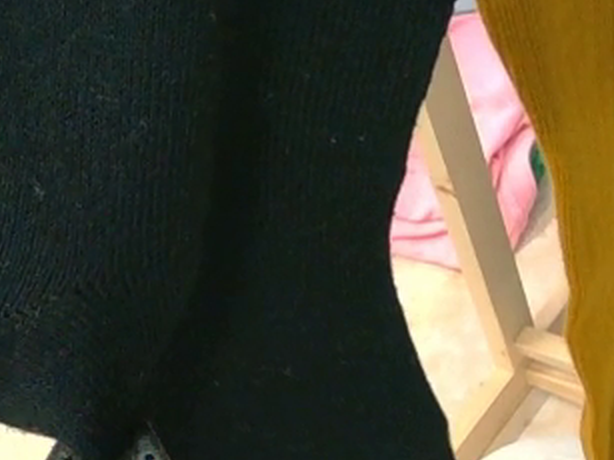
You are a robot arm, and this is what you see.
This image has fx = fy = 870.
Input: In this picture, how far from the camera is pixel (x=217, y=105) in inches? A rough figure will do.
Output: 5 inches.
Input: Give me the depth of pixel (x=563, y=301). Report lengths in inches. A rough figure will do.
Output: 20 inches.
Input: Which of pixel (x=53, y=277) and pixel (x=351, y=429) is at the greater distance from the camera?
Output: Pixel (x=351, y=429).
